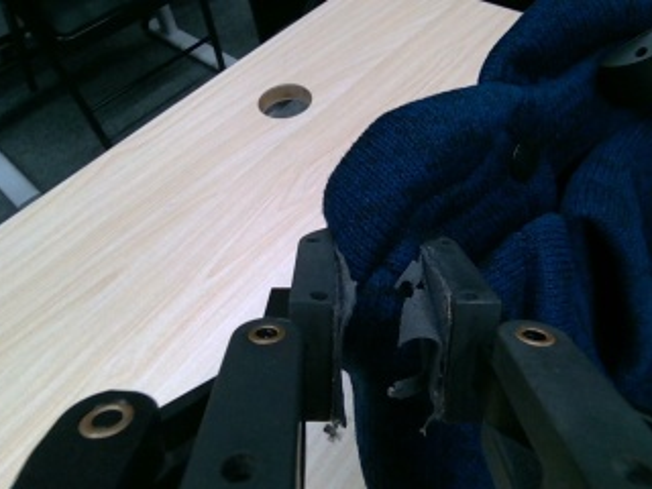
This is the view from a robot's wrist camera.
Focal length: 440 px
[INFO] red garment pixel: Can't see any red garment.
